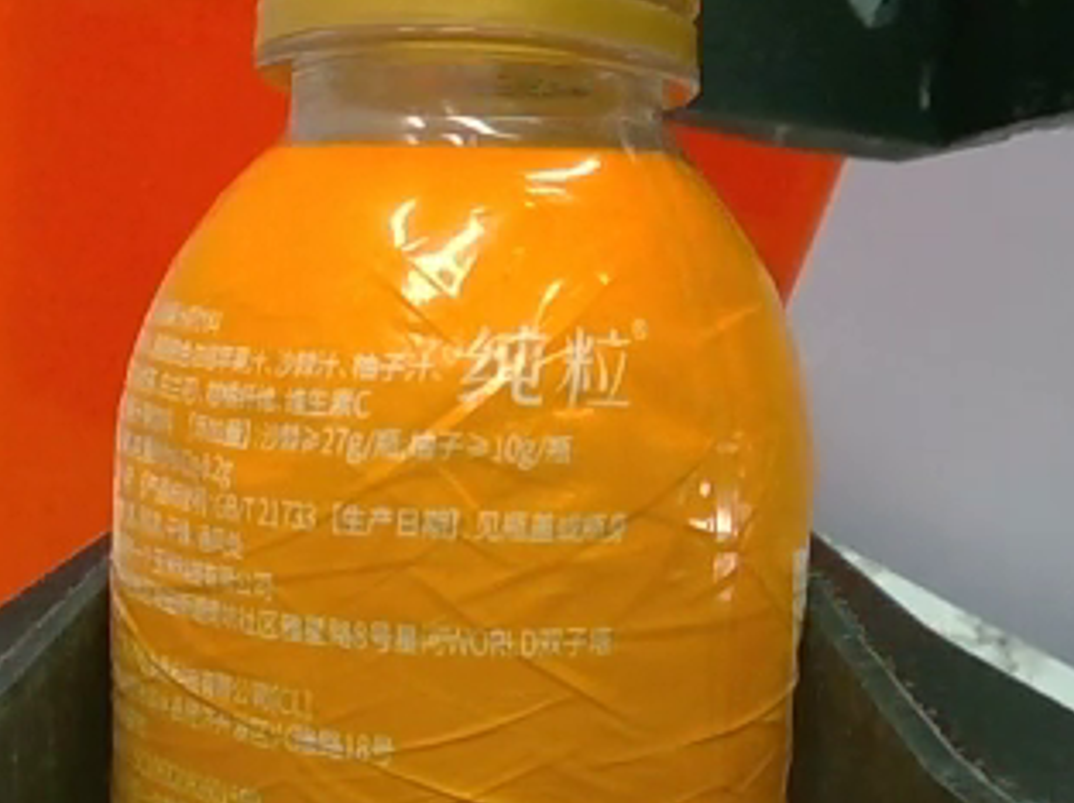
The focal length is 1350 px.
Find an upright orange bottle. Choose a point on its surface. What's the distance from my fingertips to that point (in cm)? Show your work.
Where the fingertips would meet: at (461, 555), depth ~ 14.9 cm
Upright orange bottle: at (444, 574), depth ~ 9.5 cm
Forward = object depth - fingertip depth = 9.5 - 14.9 = -5.4 cm
Right of the fingertips ~ 0.1 cm
Down from the fingertips ~ -0.5 cm
Distance = sqrt(forward**2 + right**2 + down**2) = sqrt((-5.4)**2 + 0.1**2 + (-0.5)**2) = 5.4 cm
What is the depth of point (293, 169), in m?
0.110
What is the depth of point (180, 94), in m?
0.311
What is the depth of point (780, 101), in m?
0.185
